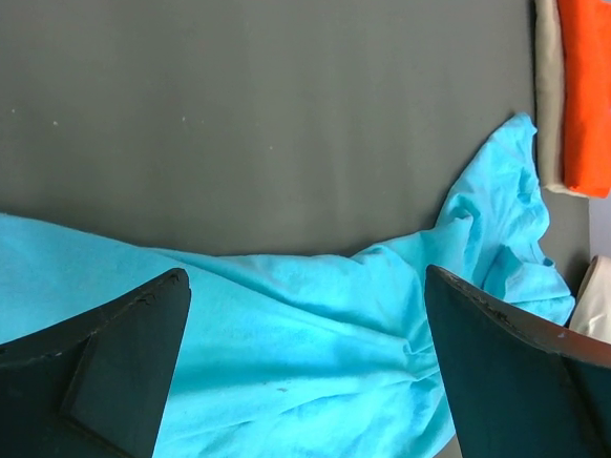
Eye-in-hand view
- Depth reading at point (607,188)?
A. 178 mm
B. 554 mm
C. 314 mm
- B
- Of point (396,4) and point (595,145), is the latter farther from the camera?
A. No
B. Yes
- B
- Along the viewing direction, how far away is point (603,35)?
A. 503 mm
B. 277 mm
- A
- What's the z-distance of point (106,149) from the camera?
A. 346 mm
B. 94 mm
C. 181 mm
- C
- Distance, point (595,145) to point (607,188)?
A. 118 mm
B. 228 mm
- A
